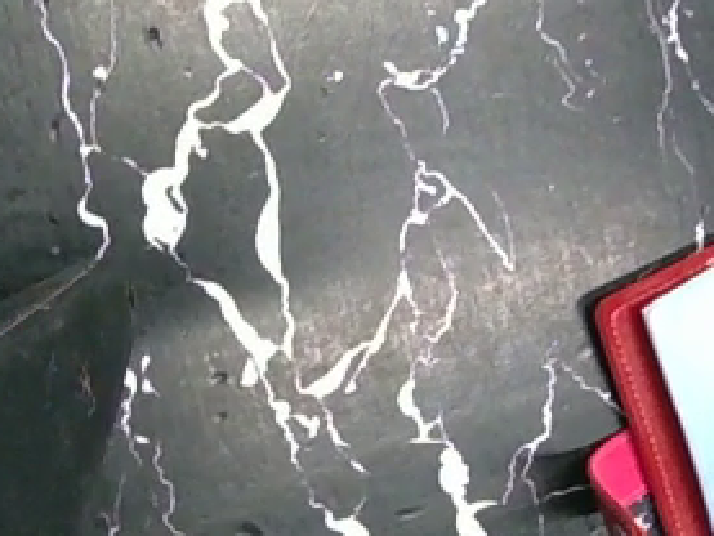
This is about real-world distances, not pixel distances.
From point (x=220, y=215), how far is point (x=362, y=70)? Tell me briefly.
The 3D distance between point (x=220, y=215) and point (x=362, y=70) comes to 5.4 cm.
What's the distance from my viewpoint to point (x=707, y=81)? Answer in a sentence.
Relative to the camera, point (x=707, y=81) sits at a depth of 29.8 cm.
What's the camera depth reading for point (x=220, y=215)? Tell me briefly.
The picture puts point (x=220, y=215) at a depth of 26.9 cm.
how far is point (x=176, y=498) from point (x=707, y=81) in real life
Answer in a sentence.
Measured point to point, point (x=707, y=81) and point (x=176, y=498) are 19.4 cm apart.
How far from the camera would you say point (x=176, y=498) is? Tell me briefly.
By my estimate, point (x=176, y=498) is 27.7 cm from the camera.
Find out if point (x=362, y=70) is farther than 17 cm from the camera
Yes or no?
Yes
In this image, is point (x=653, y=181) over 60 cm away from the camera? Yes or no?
No
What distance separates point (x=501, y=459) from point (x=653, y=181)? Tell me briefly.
The Euclidean distance from point (x=501, y=459) to point (x=653, y=181) measures 9.4 cm.
